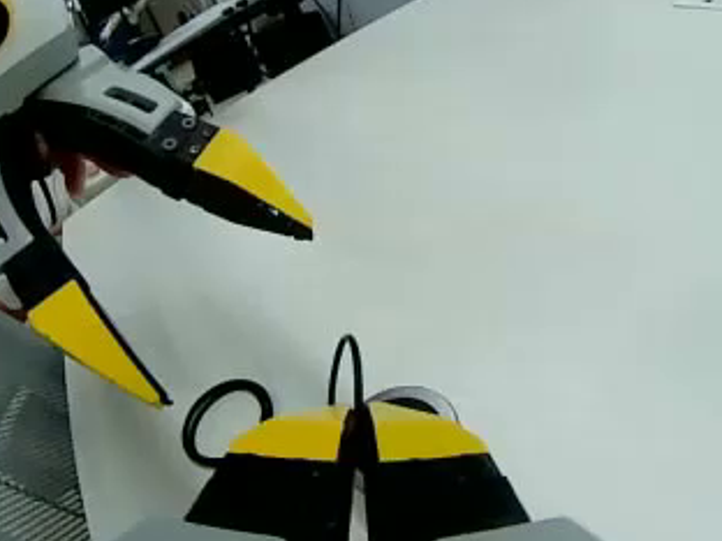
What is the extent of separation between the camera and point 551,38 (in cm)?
38.7

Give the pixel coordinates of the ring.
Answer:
(345, 361)

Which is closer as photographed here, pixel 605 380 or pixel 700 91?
pixel 605 380

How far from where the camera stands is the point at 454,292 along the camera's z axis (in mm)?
218

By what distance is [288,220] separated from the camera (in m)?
0.17

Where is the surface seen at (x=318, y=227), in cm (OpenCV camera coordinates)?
(-2.6, -2.6, 30.2)

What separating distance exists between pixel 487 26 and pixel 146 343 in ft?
1.49

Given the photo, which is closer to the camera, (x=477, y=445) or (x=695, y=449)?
(x=477, y=445)

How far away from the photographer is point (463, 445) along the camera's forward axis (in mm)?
92

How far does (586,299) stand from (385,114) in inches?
10.50

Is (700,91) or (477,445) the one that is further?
(700,91)

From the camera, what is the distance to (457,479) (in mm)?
80

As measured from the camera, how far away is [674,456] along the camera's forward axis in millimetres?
123

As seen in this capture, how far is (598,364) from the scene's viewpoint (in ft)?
0.53

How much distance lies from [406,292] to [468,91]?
0.705 ft

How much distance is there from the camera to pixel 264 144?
1.478 ft

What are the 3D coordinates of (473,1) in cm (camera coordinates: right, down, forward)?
(15.6, -35.4, 57.3)

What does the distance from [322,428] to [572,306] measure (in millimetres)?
128
